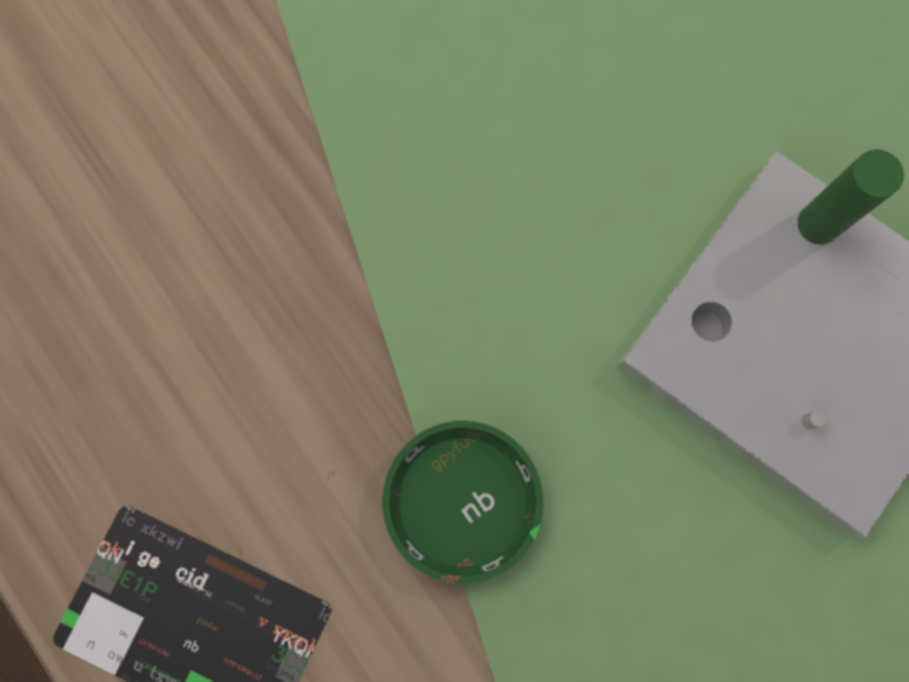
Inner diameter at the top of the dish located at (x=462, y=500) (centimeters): 5.2 cm
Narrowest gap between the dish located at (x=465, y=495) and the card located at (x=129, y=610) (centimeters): 3.3 cm
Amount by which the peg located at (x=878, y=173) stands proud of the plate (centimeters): 5.2 cm
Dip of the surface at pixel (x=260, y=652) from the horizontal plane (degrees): 0°
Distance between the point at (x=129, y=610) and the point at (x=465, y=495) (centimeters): 12.6 cm
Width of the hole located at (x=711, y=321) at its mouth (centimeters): 1.5 cm
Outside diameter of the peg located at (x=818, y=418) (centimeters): 0.6 cm
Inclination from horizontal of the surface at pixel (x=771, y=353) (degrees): 0°
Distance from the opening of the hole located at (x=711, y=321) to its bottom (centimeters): 1.3 cm
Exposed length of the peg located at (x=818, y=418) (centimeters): 0.9 cm
